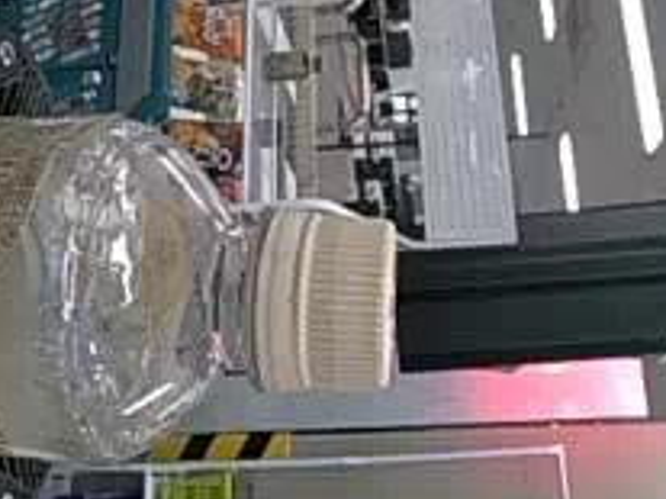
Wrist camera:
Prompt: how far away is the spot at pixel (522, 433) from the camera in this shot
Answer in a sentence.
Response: I'd say 2.11 meters.

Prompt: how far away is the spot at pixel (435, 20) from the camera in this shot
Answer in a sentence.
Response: I'd say 1.73 meters.

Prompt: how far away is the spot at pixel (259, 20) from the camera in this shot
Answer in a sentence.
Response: I'd say 1.59 meters.

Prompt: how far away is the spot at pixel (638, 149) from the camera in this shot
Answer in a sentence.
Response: I'd say 4.59 meters.

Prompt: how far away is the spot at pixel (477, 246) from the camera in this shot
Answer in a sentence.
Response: I'd say 1.53 meters.

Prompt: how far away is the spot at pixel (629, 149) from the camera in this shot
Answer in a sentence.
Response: I'd say 4.79 meters.

